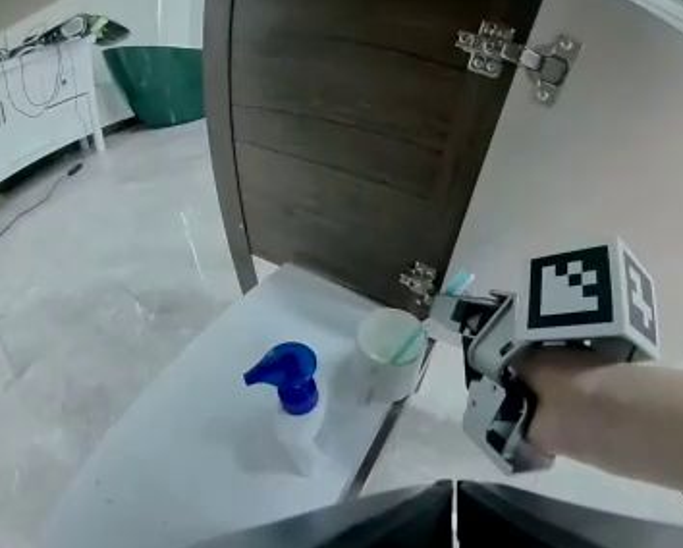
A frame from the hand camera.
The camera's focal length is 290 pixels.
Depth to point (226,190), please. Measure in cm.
About 54.8 centimeters
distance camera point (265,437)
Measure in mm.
About 313 millimeters
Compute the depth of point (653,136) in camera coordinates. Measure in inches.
About 6.0 inches
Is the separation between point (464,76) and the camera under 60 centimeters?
Yes
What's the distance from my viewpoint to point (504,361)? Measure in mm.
About 145 millimeters
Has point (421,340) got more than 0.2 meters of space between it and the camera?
Yes
